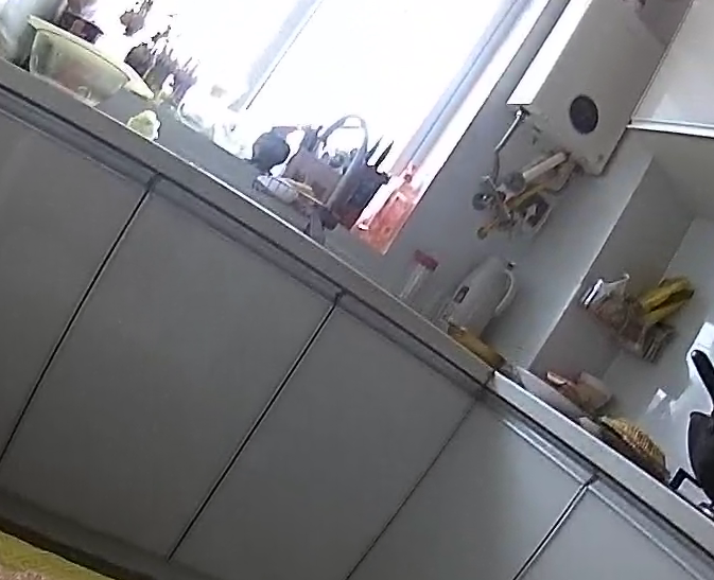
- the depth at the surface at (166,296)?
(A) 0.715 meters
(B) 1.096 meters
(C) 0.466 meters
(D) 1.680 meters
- B
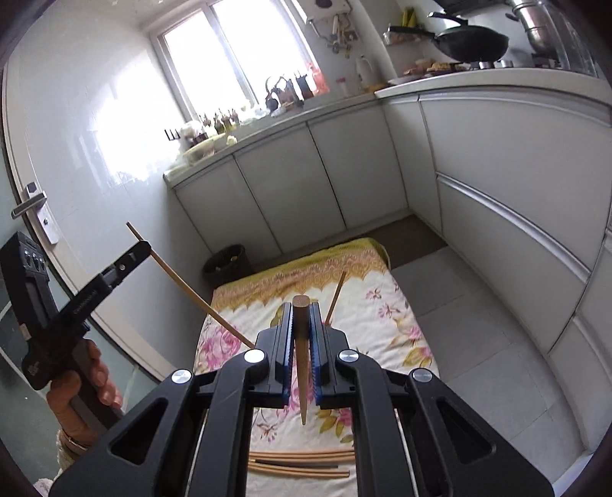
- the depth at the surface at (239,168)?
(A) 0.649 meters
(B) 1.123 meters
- B
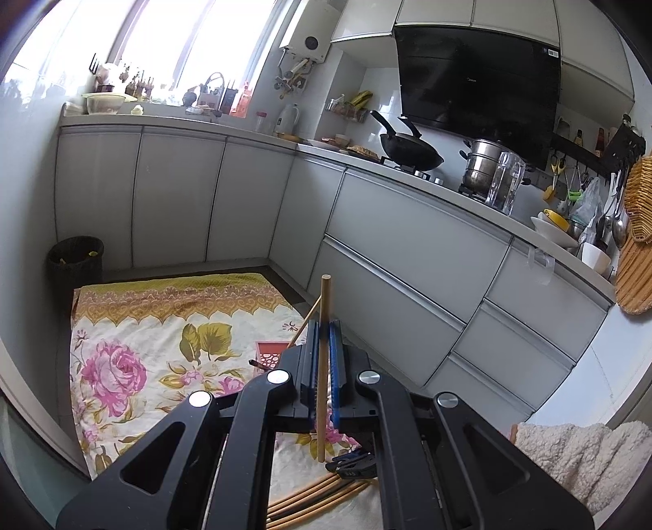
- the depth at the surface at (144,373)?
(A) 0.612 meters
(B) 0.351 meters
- B
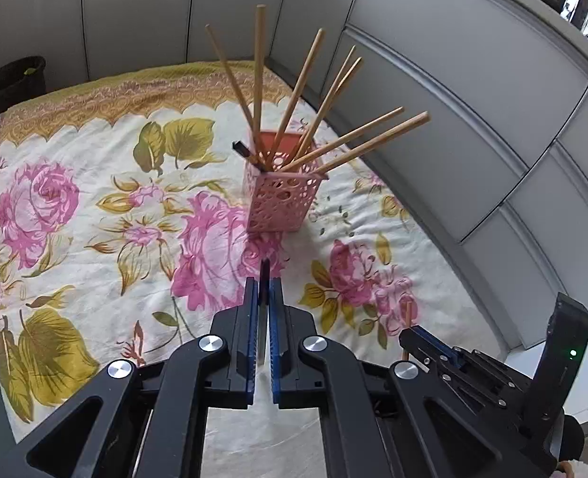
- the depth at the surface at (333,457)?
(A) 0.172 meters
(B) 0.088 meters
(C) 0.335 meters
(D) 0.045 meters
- D
